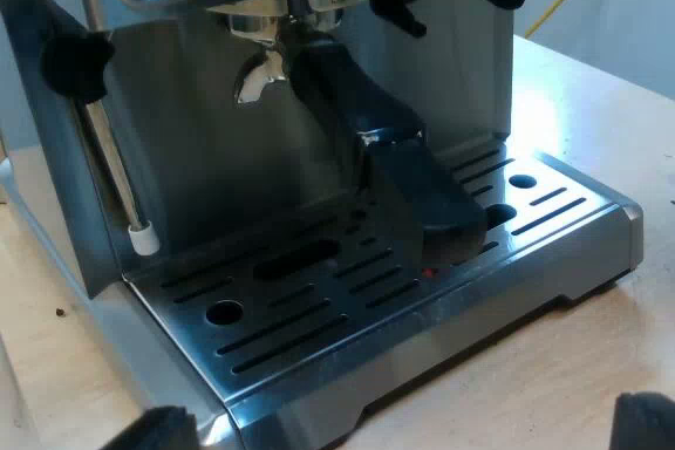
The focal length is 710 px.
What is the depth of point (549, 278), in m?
0.417
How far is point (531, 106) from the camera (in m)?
0.688
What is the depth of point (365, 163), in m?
0.222
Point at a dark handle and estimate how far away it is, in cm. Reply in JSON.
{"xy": [376, 134], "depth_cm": 22.2}
